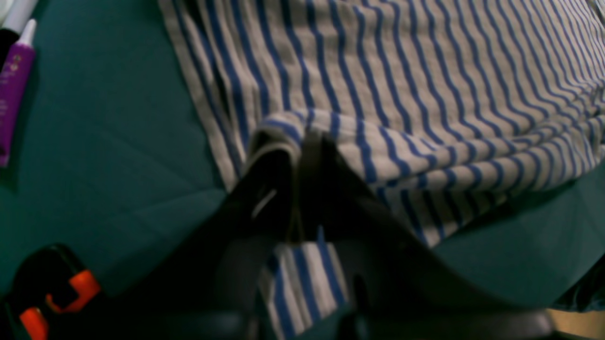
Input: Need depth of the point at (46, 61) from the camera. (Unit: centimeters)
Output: Looks like 14.7 cm.
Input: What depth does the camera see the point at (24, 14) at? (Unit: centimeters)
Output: 14.5 cm, roughly.
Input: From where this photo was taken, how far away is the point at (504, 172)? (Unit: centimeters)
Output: 19.0 cm or so.
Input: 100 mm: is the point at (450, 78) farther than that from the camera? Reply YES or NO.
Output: YES
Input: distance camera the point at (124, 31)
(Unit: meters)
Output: 0.159 m.
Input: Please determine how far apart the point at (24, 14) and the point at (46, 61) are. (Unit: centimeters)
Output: That's roughly 3.0 cm.
